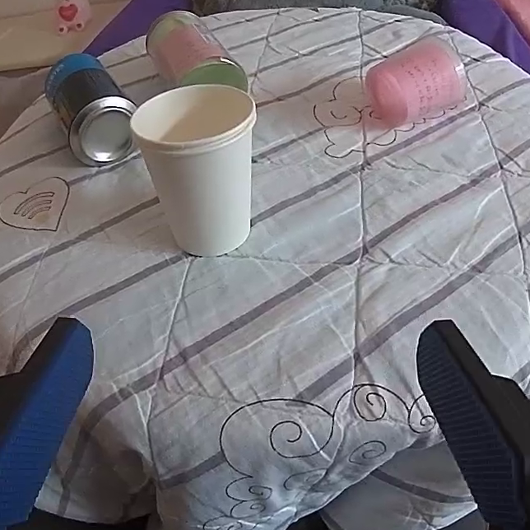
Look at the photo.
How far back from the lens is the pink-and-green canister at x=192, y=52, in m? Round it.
The pink-and-green canister at x=192, y=52 sits about 0.43 m away.
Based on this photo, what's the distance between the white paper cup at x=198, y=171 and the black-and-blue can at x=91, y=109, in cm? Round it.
Around 16 cm.
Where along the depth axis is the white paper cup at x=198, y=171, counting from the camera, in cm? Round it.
Somewhere near 28 cm.
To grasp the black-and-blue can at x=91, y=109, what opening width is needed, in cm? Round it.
6 cm wide.
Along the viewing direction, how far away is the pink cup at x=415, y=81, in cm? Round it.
Estimated at 39 cm.
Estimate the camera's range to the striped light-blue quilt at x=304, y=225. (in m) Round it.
0.34 m or so.
